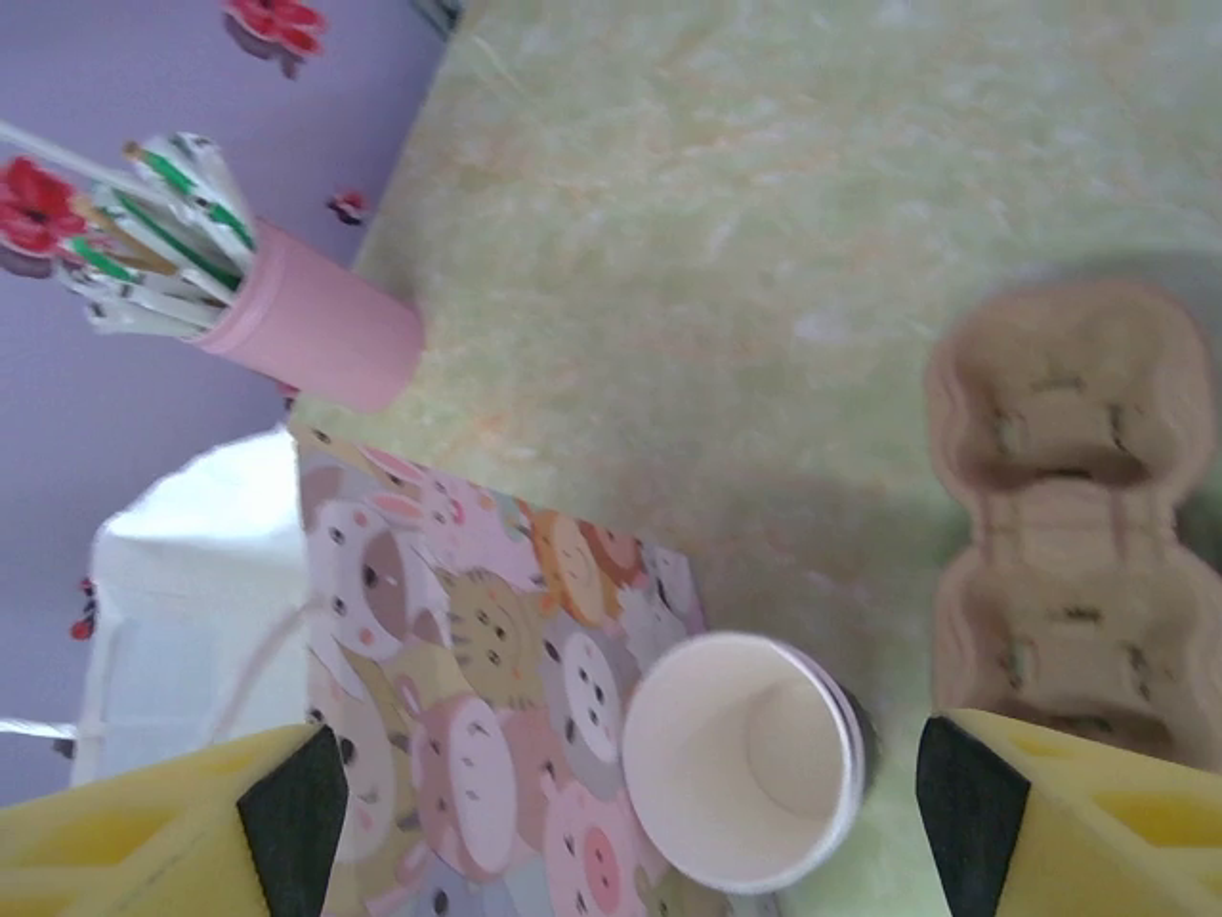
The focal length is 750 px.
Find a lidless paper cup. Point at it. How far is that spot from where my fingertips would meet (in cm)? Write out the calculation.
Where the fingertips would meet: at (630, 751), depth: about 9.3 cm
Lidless paper cup: at (745, 761), depth: about 36.6 cm
Ahead = object depth - fingertip depth = 36.6 - 9.3 = 27.3 cm
Right of the fingertips: about 6.2 cm
Down from the fingertips: about 11.2 cm
Straight-line distance = sqrt(ahead^2 + right^2 + down^2) = sqrt(27.3^2 + 6.2^2 + 11.2^2) = 30.2 cm
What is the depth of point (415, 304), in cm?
65.2
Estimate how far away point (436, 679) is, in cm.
22.9
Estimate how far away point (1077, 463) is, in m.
0.34
